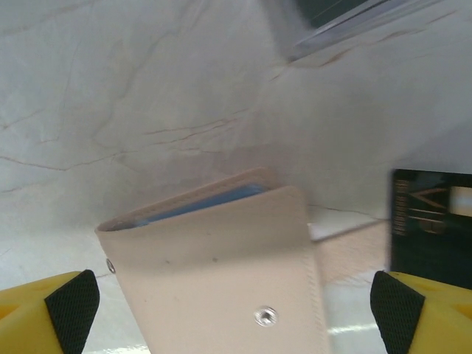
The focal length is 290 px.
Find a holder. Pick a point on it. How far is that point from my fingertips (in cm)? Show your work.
Where the fingertips would meet: at (234, 287), depth ≈ 9.3 cm
Holder: at (221, 273), depth ≈ 11.5 cm
Forward = object depth − fingertip depth = 11.5 − 9.3 = 2.2 cm
Right of the fingertips ≈ -0.5 cm
Down from the fingertips ≈ 0.3 cm
Total distance = √(forward² + right² + down²) = √(2.2² + (-0.5)² + 0.3²) = 2.3 cm
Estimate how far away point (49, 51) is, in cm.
10.2
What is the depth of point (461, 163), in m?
0.120
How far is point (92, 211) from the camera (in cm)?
11.9
